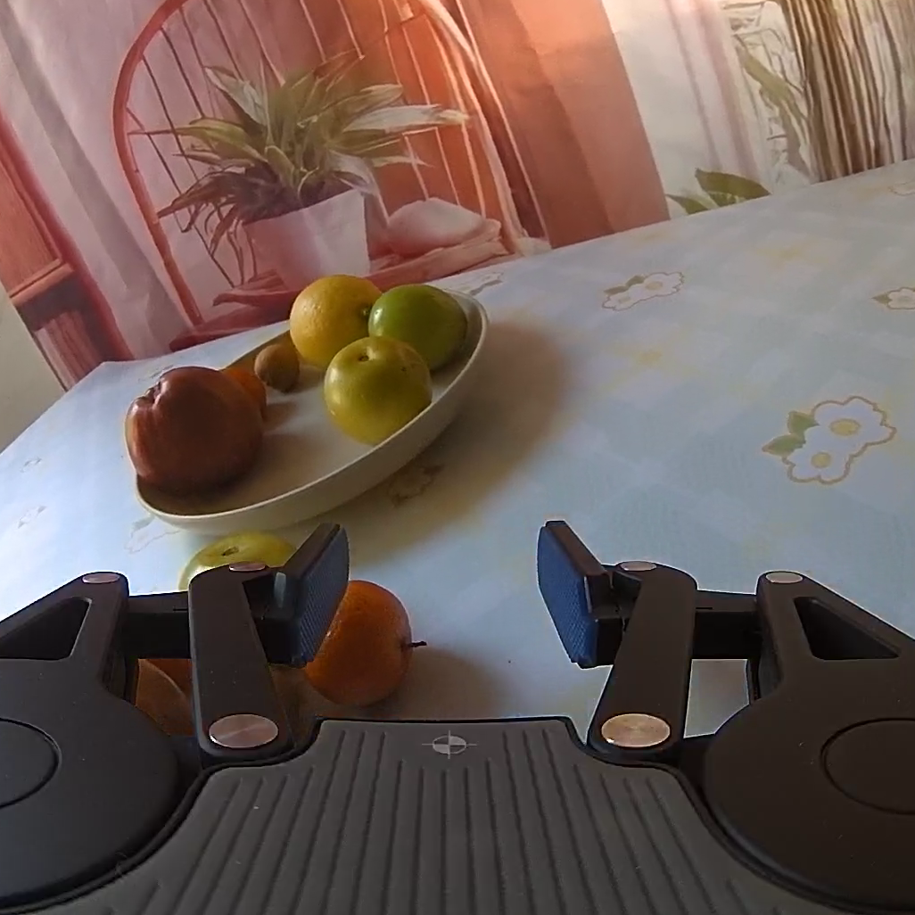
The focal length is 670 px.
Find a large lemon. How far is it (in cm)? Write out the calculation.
Location: (330, 309)
Edges: (294, 344), (372, 282)
Apparent span = √((372 - 294)² + (344 - 282)²) = 100 px
Actual span ≈ 5.4 cm
Distance from the camera = focal length · actual span / apparent span = 670 · 5.4 / 100 = 36.2 cm
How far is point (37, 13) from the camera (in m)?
0.55
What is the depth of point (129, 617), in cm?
8.2
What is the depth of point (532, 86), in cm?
50.4
